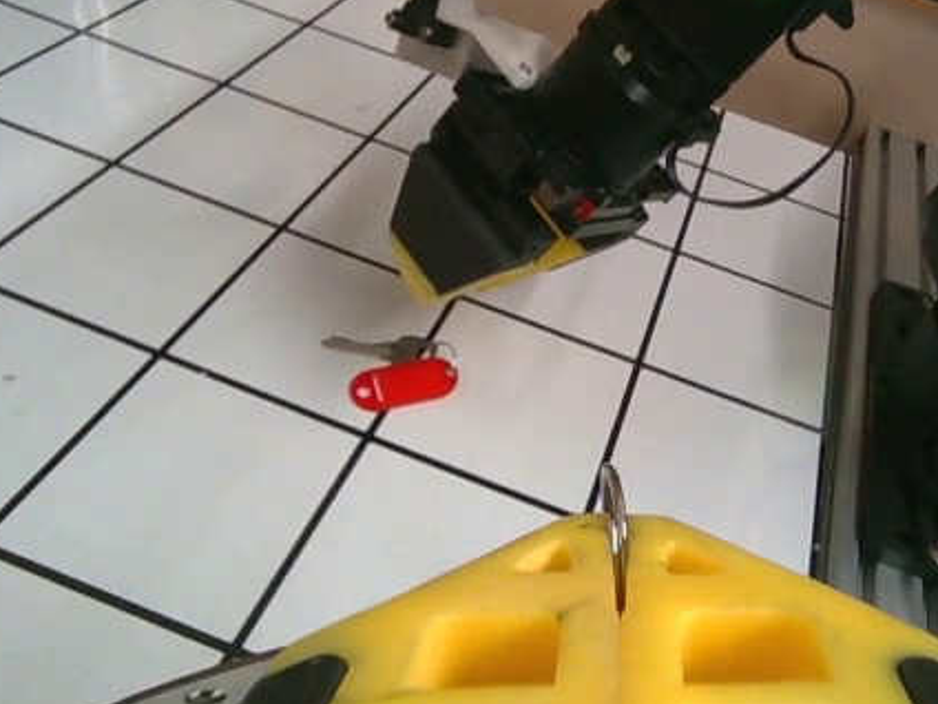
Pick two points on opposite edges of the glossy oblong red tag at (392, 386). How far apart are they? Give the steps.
Physical size ≈ 4.8 cm
Opposite edges: (349, 395), (456, 374)
Size in the image = √((456 − 349)² + (395 − 374)²) = 109 px
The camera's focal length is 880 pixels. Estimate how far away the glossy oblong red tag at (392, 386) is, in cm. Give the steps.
Depth = focal length × physical size ÷ size in the image = 880 × 4.8 ÷ 109 = 38.8 cm
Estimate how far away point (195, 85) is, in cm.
53.6
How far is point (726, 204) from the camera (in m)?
0.577
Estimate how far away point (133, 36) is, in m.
0.560
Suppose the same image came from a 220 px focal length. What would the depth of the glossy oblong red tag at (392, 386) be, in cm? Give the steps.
Depth = focal length × physical size ÷ size in the image = 220 × 4.8 ÷ 109 = 9.7 cm
